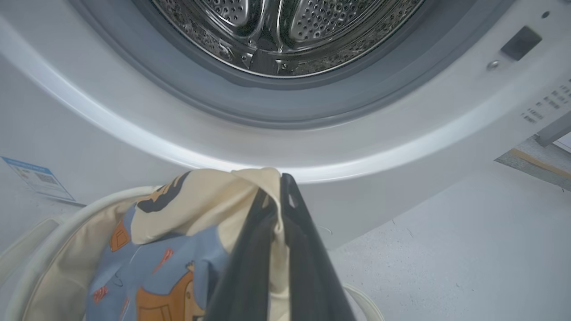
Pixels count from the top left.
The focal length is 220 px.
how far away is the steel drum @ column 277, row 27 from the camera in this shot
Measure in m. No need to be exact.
0.51
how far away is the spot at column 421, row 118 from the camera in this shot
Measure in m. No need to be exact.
0.23
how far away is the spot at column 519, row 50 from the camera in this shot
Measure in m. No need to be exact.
0.16
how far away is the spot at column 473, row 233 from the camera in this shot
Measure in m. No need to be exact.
0.77
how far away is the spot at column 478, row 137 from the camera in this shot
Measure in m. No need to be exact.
0.22
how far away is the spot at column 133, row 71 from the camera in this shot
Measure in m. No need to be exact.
0.20
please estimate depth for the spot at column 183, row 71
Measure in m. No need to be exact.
0.23
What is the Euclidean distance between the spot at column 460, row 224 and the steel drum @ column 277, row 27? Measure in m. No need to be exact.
0.90
